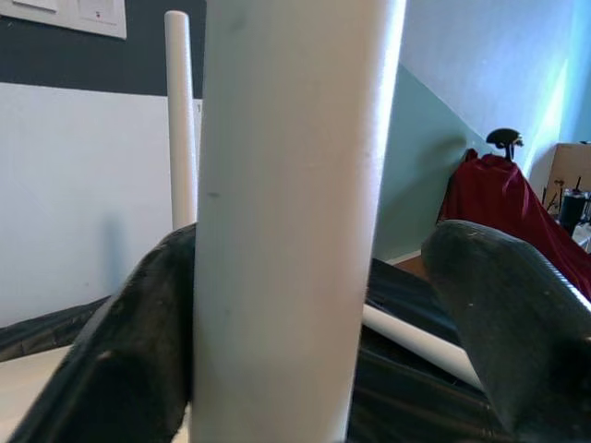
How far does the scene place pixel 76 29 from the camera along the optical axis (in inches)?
20.77

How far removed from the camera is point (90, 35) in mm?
540

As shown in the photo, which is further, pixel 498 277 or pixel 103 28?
pixel 103 28

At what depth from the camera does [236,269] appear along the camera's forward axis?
64 millimetres

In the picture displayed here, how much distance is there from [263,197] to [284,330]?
0.023m

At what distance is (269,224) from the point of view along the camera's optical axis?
0.206 ft

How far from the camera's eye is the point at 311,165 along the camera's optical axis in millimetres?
61

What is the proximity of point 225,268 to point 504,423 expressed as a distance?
0.192 feet

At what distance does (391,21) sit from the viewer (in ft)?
0.211

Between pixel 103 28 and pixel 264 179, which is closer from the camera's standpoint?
pixel 264 179

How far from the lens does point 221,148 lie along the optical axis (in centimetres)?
6.5

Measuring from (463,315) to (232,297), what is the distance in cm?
5.1

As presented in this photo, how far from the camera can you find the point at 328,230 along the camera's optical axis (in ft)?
0.211

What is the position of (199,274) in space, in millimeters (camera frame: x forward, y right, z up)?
(69, -18, -10)

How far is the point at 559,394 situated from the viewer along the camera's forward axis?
0.191 feet

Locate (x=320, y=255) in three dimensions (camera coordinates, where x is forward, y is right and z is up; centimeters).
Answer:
(6.5, 0.4, -0.6)

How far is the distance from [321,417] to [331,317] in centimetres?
2.1

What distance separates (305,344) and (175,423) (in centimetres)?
2.6

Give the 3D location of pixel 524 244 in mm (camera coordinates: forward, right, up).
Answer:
(72, 44, -5)

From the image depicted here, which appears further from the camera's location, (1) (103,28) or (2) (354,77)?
(1) (103,28)
